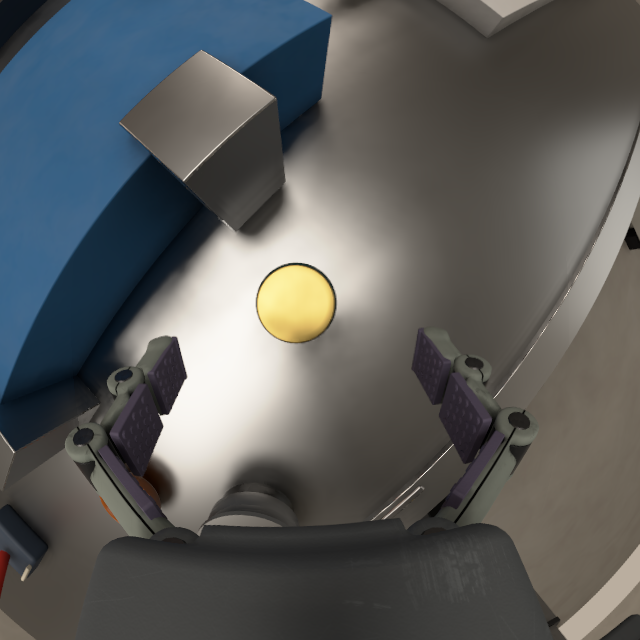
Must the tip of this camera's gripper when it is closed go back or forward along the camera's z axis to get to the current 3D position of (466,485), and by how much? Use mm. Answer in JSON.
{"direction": "back", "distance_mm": 75}

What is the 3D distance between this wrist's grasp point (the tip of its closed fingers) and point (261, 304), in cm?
11.2

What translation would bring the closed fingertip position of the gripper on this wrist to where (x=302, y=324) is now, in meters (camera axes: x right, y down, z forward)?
(-0.004, -0.011, 0.106)

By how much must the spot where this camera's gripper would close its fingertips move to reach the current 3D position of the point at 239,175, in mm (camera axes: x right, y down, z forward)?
(-52, -124, 80)

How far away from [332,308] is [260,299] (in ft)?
0.184

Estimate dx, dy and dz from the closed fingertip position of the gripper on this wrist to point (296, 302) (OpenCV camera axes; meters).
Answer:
(-0.008, -0.028, 0.104)

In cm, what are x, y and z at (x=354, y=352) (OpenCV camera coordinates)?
(3.7, 3.5, 34.1)

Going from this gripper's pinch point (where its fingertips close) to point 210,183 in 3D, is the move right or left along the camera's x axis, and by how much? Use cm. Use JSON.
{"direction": "left", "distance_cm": 6.4}

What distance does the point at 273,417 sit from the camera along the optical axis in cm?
34.1

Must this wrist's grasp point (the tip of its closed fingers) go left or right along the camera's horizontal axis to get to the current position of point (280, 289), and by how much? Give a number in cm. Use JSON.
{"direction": "left", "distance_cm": 2.1}

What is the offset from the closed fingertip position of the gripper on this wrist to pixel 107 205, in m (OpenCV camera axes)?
(-0.142, -0.096, 0.042)

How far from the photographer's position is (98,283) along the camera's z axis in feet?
0.793

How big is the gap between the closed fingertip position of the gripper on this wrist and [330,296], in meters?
0.112

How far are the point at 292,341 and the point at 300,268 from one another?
0.186ft

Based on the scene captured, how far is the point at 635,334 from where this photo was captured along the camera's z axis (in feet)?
4.357

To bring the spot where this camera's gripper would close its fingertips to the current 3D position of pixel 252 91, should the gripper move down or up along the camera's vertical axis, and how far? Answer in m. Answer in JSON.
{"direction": "up", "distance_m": 0.160}

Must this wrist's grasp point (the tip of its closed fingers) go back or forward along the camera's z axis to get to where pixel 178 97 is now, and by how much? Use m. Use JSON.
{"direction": "forward", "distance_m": 0.019}

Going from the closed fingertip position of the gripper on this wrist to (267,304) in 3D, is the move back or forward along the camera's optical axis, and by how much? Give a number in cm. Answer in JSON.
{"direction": "forward", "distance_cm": 10.3}

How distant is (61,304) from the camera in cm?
20.6
